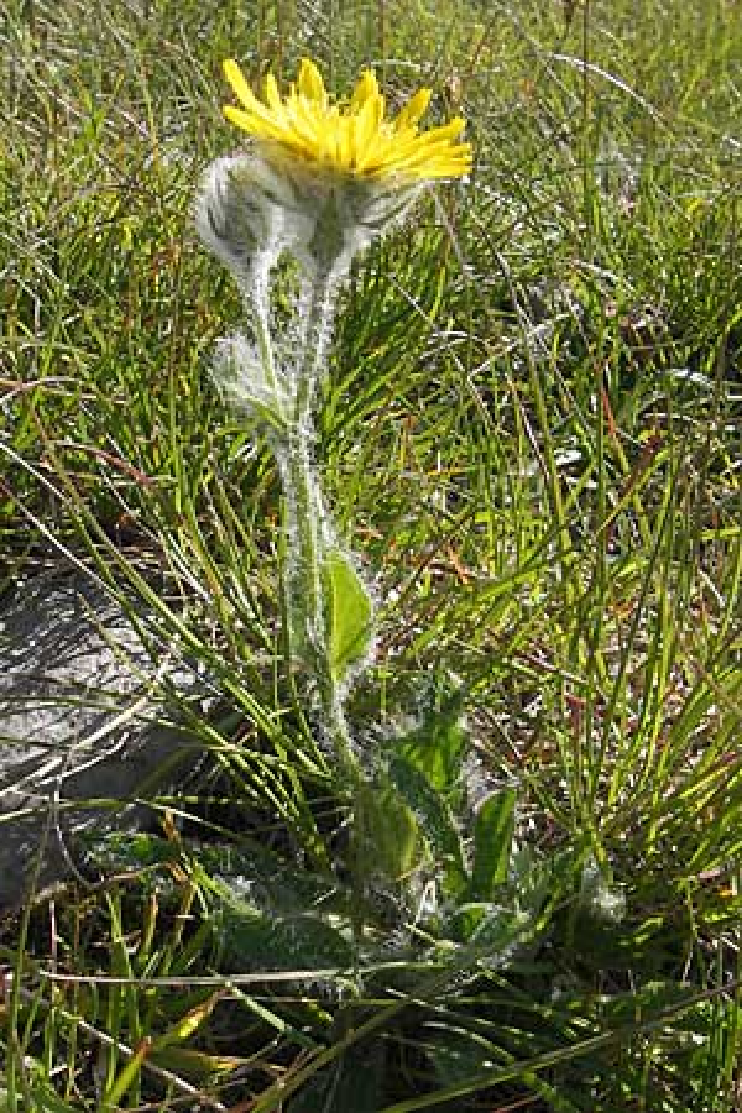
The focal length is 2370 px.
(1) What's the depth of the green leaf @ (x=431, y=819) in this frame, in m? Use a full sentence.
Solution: The camera's distance to the green leaf @ (x=431, y=819) comes out to 0.449 m.
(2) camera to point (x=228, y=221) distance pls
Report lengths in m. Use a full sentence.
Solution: In camera coordinates, point (x=228, y=221) has a depth of 0.434 m.
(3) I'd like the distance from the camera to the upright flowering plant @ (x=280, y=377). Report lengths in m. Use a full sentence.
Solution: The z-distance from the camera to the upright flowering plant @ (x=280, y=377) is 0.460 m.
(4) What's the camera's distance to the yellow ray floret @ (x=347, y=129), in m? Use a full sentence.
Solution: The estimated depth of the yellow ray floret @ (x=347, y=129) from the camera is 0.408 m.
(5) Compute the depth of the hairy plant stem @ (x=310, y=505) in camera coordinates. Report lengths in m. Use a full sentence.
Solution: From the lens, the hairy plant stem @ (x=310, y=505) is about 0.431 m away.
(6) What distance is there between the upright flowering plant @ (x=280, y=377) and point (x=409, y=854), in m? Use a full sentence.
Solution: The straight-line distance between the upright flowering plant @ (x=280, y=377) and point (x=409, y=854) is 0.096 m.
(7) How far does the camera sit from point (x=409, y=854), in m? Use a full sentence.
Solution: Point (x=409, y=854) is at a depth of 0.434 m.
